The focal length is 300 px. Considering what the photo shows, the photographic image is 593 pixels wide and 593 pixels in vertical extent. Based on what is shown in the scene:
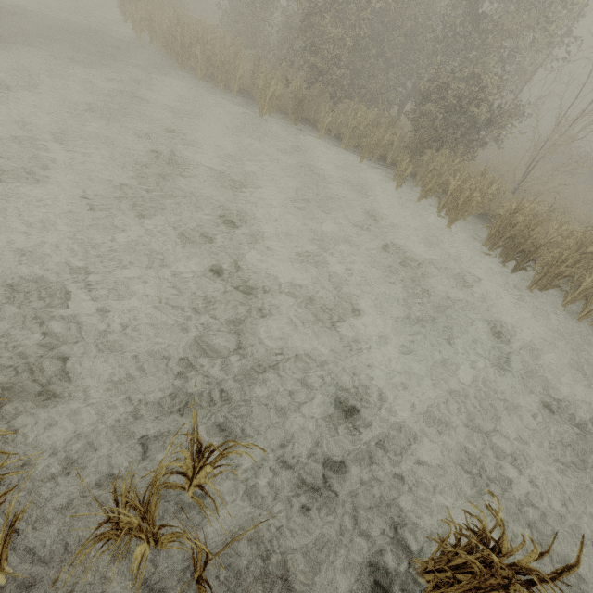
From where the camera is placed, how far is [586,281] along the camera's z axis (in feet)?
28.6

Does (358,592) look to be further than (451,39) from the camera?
No

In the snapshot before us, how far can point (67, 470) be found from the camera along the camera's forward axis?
314 cm

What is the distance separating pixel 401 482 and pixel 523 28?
58.4 ft

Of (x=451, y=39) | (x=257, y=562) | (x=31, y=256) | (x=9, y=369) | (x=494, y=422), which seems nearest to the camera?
(x=257, y=562)

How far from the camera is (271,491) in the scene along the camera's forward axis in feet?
11.7

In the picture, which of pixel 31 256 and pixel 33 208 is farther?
pixel 33 208

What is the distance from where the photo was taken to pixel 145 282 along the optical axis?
17.2ft

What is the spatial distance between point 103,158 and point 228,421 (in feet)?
24.7

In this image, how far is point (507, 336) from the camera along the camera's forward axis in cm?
738

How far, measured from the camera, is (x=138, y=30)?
1686 centimetres

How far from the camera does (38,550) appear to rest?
2.69 meters

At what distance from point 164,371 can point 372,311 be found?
430cm

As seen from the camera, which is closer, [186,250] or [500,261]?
[186,250]

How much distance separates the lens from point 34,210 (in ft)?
18.5

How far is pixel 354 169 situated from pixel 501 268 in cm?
699

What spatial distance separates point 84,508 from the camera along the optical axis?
117 inches

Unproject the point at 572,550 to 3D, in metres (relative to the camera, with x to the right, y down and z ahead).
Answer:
(3.85, 3.56, 4.14)

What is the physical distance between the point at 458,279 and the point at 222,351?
7297mm

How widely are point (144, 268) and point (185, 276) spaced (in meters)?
0.74

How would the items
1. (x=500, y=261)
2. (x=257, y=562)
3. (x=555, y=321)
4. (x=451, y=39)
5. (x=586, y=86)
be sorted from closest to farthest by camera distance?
1. (x=257, y=562)
2. (x=555, y=321)
3. (x=500, y=261)
4. (x=451, y=39)
5. (x=586, y=86)

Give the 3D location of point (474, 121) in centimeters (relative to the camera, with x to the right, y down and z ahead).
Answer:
(796, -780, 1323)

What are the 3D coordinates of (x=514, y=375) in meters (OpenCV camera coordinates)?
(4.73, 1.72, 6.43)
